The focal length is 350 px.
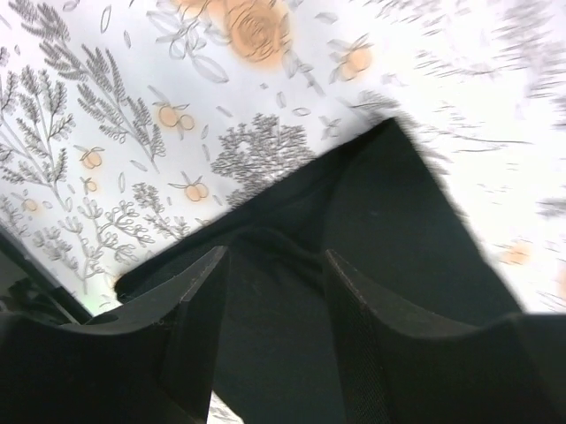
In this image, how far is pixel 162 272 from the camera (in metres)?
0.244

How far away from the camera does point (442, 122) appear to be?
17.4 centimetres

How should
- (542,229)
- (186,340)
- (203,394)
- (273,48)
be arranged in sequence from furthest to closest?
1. (542,229)
2. (273,48)
3. (203,394)
4. (186,340)

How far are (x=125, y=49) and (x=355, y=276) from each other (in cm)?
16.6

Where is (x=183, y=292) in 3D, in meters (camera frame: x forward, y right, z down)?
(0.095, -0.025, 0.021)

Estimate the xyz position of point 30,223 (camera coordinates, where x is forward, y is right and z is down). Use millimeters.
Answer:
(249, -178, 6)

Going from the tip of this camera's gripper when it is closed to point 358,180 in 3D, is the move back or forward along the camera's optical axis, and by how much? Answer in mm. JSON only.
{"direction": "forward", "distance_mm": 44}

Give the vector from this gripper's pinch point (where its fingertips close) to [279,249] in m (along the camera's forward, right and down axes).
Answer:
(0.073, 0.004, 0.004)

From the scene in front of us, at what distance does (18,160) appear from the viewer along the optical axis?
225 millimetres

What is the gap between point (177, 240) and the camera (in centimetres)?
23.5

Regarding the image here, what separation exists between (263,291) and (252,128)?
11.4 cm

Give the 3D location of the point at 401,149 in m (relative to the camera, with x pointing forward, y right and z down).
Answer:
(0.183, 0.067, -0.035)

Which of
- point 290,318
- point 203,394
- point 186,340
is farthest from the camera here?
point 290,318

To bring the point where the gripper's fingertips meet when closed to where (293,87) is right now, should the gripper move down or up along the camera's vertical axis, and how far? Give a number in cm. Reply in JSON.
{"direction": "up", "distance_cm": 8.3}

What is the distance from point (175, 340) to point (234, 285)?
0.166 m

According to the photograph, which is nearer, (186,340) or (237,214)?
(186,340)

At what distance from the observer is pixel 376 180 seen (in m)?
0.192

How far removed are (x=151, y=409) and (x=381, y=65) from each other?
0.166 m

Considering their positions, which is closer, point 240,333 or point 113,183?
point 113,183

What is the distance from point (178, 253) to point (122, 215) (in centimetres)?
4.5

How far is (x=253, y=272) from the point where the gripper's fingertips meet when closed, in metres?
0.089

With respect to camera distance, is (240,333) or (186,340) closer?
(186,340)

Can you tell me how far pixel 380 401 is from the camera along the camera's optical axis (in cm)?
6.9

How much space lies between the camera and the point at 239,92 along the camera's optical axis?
0.600ft

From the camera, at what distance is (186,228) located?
9.02 inches

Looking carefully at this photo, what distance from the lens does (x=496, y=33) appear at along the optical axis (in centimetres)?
15.3

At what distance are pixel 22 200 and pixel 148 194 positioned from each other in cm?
9.7
